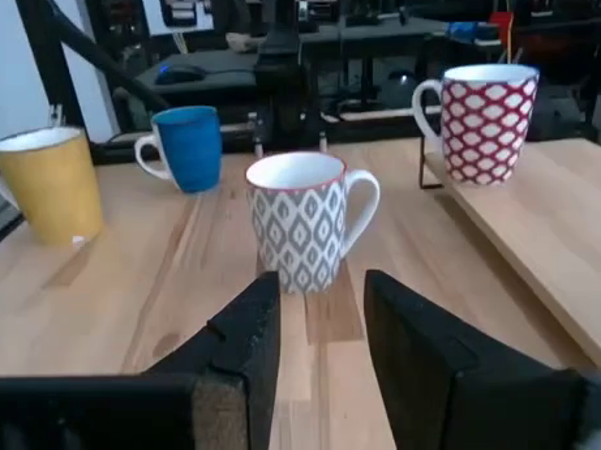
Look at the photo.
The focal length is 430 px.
1. Pick the one closer to the gripper's fingertips: the red-patterned mug located at (488,91) or the grey-patterned mug located at (296,223)?
grey-patterned mug
2. Which horizontal direction does the red-patterned mug located at (488,91) take toward the white handle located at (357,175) in this image, right or left?
left
3. Which way does the red-patterned mug located at (488,91) have to go in the picture to reach the white handle? Up or down?
down
